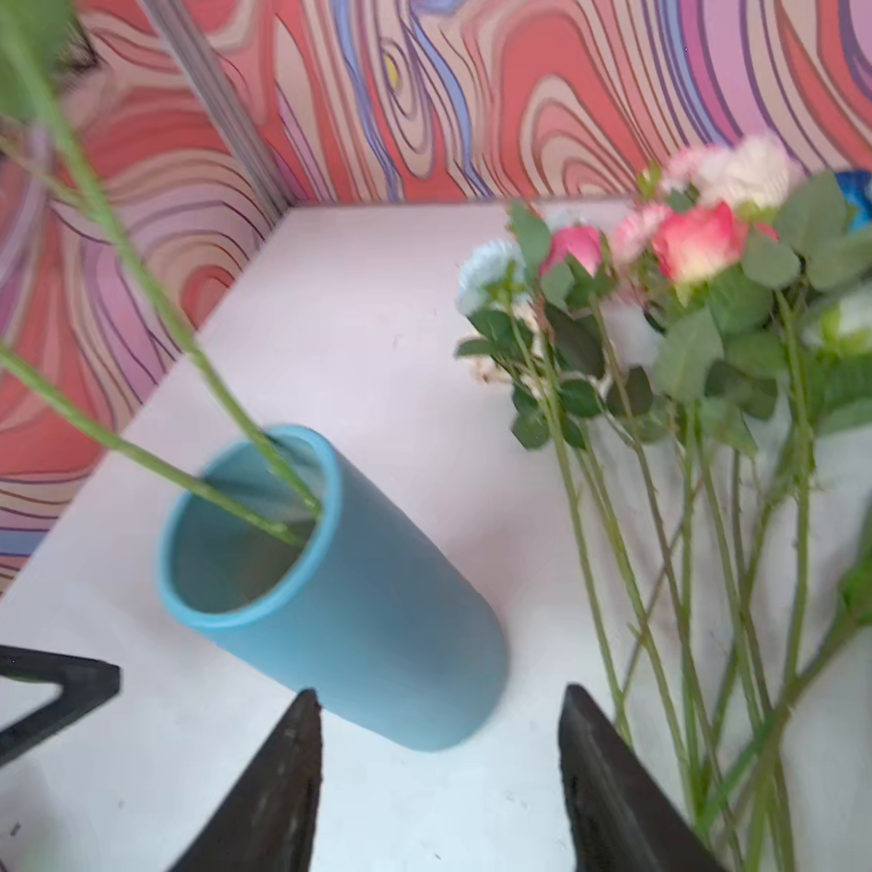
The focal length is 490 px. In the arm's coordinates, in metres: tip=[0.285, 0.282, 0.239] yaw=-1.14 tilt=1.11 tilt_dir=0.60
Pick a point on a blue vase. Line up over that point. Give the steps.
Blue vase: pixel (350, 588)
Going straight down, the gripper lands at: (567, 776)
Gap right in the image ~ -0.046 m
Gap up in the image ~ 0.042 m
Image right, in the arm's axes = (cos(yaw), sin(yaw)) = (cos(-1.14), sin(-1.14)) = (0.418, -0.909)
Image up, in the arm's axes = (-sin(yaw), cos(yaw)) = (0.909, 0.418)
Move = gap right * image right + gap up * image up = -0.046 * (0.418, -0.909) + 0.042 * (0.909, 0.418) = (0.019, 0.059) m
New position = tip + move = (0.285, 0.282) + (0.019, 0.059) = (0.304, 0.341) m
Distance to move = sqrt(0.019**2 + 0.059**2) = 0.062 m
Lined up to begin with (within 0.02 m)? 0.062 >= 0.02, so no
